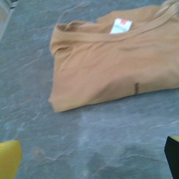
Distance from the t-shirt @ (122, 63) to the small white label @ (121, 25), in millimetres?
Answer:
66 millimetres.
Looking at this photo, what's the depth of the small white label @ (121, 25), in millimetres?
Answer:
225 millimetres.
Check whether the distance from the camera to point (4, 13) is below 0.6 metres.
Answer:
Yes.
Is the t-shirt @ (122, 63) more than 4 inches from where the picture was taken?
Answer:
Yes.
